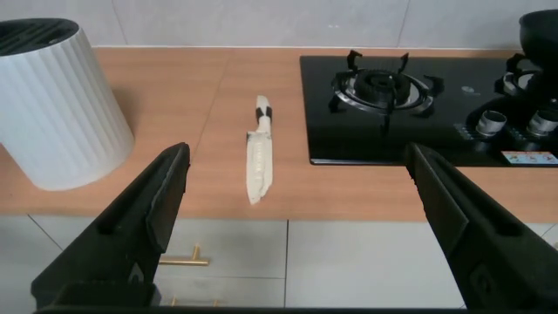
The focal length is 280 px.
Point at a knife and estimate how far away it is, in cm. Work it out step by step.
Position in the image: (261, 151)
Edge pixels: (247, 150), (272, 150)
Apparent span = 272 - 247 = 25 px
Actual span: about 4.2 cm
Distance from the camera = focal length * actual span / apparent span = 280 * 4.2 / 25 = 47.0 cm
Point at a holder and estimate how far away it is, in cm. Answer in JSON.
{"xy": [57, 105], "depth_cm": 35.4}
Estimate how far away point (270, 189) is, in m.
0.425
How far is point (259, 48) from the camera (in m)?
0.849
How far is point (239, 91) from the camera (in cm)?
64.9
